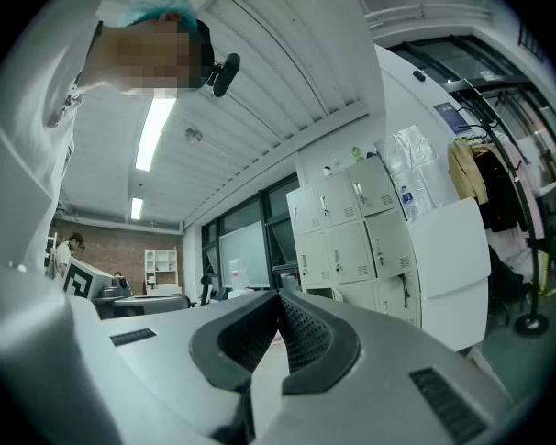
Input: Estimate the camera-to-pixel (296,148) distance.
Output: Approximately 185cm.
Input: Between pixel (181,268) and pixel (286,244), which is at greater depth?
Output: Pixel (181,268).
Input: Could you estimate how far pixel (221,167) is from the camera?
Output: Approximately 227cm.
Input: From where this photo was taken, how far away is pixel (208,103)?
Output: Approximately 117cm.
